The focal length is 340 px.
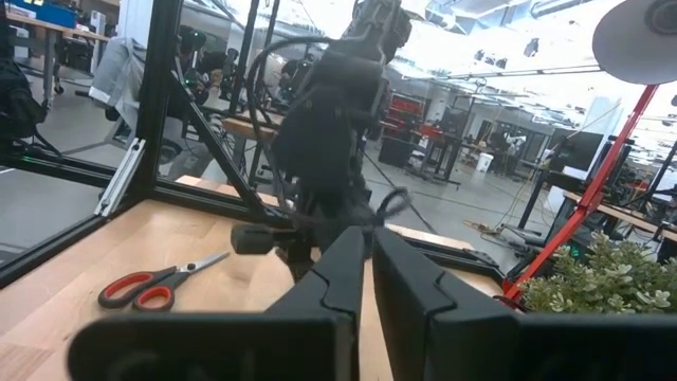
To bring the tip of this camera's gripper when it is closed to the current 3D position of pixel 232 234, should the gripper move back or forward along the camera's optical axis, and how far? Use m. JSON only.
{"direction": "forward", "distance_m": 0.224}

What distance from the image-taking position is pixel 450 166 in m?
4.789

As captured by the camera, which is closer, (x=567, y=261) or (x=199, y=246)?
(x=567, y=261)

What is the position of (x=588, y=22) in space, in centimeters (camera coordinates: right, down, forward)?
(296.7, -195.0, 400.5)

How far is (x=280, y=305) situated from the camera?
0.197 ft

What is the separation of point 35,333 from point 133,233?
214 mm

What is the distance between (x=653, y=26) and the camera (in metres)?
0.456

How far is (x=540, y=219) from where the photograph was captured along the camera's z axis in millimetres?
3787

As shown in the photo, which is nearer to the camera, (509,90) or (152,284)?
(152,284)

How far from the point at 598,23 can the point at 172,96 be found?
2.153ft

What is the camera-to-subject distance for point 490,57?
14.878 feet

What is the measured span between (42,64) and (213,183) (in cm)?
412.0

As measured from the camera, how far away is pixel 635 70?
1.523 feet

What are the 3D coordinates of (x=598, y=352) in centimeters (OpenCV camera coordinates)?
(2.8, 1.7, 3.6)

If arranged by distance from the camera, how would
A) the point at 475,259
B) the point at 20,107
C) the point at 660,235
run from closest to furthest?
the point at 20,107
the point at 475,259
the point at 660,235

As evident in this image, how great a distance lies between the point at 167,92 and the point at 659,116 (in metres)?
4.020

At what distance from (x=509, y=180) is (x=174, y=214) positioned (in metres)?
4.739

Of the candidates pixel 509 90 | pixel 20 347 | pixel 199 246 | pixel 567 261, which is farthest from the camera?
pixel 509 90

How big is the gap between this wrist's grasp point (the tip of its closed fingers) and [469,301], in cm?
5.0

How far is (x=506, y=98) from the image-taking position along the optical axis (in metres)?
4.531

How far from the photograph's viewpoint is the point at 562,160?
3.551 m

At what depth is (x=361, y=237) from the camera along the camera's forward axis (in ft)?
0.309

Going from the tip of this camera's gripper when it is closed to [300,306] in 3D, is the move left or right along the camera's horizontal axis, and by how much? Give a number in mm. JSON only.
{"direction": "left", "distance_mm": 17}

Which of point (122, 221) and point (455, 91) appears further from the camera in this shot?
point (455, 91)

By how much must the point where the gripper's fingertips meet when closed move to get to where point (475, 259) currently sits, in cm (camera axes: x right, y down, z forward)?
(28.7, 13.5, 62.6)

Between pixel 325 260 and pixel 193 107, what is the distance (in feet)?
1.960

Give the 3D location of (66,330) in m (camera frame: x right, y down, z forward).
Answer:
(-0.249, 0.131, 0.312)
